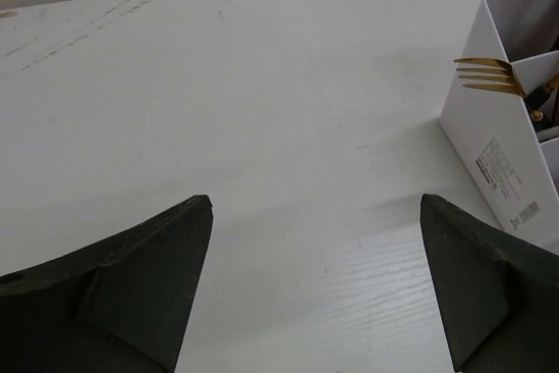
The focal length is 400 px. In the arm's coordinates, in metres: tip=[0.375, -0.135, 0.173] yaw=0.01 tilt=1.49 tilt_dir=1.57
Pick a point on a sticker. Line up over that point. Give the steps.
Sticker: at (506, 182)
Where the gripper would land: (317, 309)
Error right in the image ≈ 0.139 m
Error up in the image ≈ 0.078 m
Image right, in the arm's axes = (cos(yaw), sin(yaw)) = (cos(0.01), sin(0.01)) = (1.000, 0.010)
Image up, in the arm's axes = (-sin(yaw), cos(yaw)) = (-0.010, 1.000)
Move = error right × image right + error up × image up = 0.139 × (1.000, 0.010) + 0.078 × (-0.010, 1.000) = (0.138, 0.079) m
Target = tip + move = (0.375, -0.135) + (0.138, 0.079) = (0.513, -0.056) m
Length of the move = √(0.138² + 0.079²) = 0.159 m
Already lined up (within 0.02 m)? 0.159 ≥ 0.02, so no
